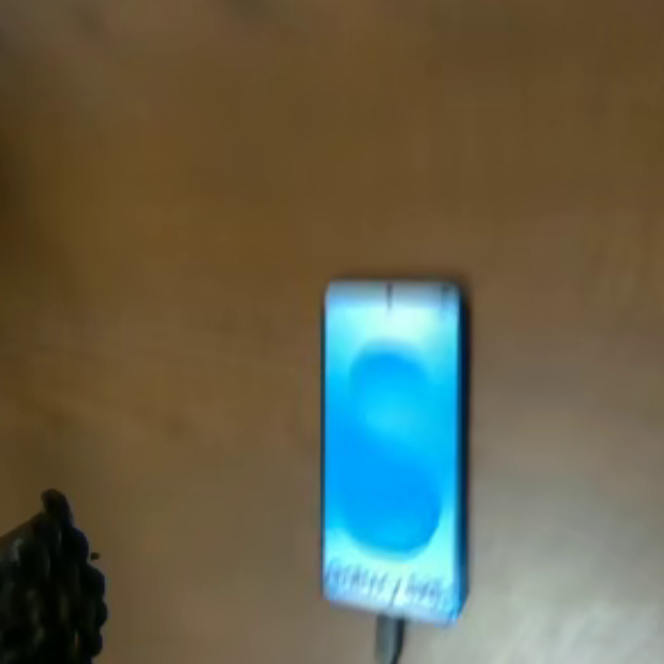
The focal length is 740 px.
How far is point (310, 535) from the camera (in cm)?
38.9
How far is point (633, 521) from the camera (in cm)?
33.0
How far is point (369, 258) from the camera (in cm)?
37.5
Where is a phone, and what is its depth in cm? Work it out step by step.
Position in the image: (396, 508)
Edges: (394, 283), (394, 615)
Apparent size = 615 - 283 = 332 px
Real size ≈ 16.4 cm
Depth = focal length * real size / apparent size = 740 * 16.4 / 332 = 36.6 cm
